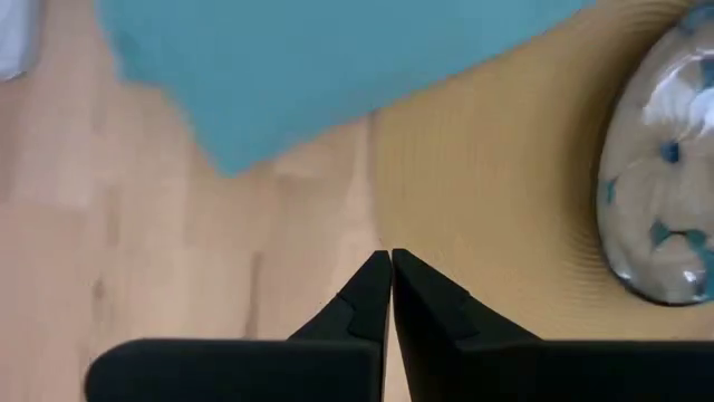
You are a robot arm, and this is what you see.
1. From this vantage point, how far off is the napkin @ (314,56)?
7.2 in.
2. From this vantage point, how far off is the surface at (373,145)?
8.0 in.
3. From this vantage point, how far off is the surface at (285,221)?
7.9 in.
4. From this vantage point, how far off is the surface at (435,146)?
8.3 in.
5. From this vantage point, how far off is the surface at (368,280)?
3.2 in.
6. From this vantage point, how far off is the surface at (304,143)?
7.6 in.
